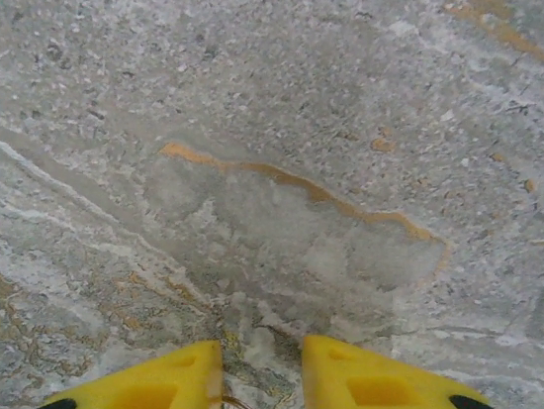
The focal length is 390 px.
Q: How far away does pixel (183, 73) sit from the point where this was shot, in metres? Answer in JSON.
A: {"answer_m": 0.083}
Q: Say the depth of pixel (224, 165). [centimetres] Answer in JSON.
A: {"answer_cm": 8.6}
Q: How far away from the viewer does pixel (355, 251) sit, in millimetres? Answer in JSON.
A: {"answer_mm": 89}
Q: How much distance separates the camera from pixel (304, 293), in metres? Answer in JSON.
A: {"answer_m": 0.092}
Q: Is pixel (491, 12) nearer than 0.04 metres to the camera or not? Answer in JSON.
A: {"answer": false}
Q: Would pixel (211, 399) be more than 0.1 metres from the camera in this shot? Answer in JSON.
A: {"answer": false}
